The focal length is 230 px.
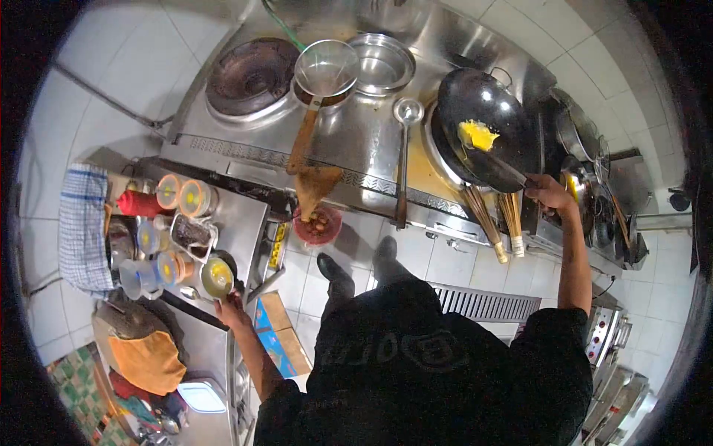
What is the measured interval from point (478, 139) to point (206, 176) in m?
1.027

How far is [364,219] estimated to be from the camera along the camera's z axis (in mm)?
1499

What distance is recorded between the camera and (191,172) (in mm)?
682

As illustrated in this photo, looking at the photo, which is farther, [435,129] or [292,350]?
[292,350]

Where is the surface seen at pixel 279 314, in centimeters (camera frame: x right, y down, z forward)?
(-55.1, 57.6, 131.5)

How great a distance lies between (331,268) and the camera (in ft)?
4.427

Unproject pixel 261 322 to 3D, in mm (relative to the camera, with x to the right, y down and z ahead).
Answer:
(-661, 624, 1251)

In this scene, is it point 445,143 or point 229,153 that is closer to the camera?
point 229,153

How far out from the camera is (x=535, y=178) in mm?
420

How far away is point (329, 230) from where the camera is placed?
4.021ft

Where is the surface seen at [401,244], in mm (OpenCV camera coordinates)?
(229, 128, 1438)

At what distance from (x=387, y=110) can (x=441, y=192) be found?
35.4 cm

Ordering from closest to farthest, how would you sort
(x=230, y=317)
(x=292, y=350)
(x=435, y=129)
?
1. (x=230, y=317)
2. (x=435, y=129)
3. (x=292, y=350)

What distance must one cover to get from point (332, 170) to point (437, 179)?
371 millimetres

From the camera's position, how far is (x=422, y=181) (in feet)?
2.551

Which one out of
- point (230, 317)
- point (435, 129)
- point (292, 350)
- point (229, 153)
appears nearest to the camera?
point (230, 317)

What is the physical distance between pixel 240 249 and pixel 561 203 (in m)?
0.814

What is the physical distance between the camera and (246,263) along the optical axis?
0.584m

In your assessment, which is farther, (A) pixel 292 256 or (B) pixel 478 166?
(A) pixel 292 256

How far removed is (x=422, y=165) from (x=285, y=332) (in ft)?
4.202

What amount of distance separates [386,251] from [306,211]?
0.741 m

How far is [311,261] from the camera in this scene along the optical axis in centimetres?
138.3

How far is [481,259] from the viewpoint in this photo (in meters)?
1.536
